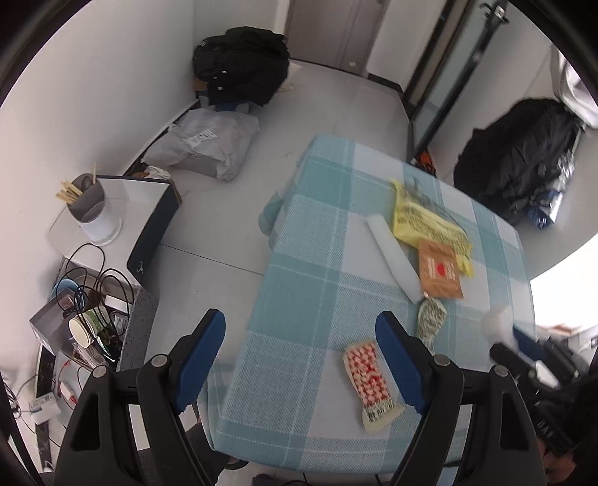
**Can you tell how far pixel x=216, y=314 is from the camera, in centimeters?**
Roughly 10.2 centimeters from the viewpoint.

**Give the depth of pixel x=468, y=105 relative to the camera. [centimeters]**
63.8 centimeters, roughly.

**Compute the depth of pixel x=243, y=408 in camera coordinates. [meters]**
Somewhere near 0.139 meters.

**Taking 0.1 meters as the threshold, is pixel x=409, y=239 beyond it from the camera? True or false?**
true

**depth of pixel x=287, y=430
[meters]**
Approximately 0.136 meters.

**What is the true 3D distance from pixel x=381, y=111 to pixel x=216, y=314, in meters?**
I'd say 1.723 meters.

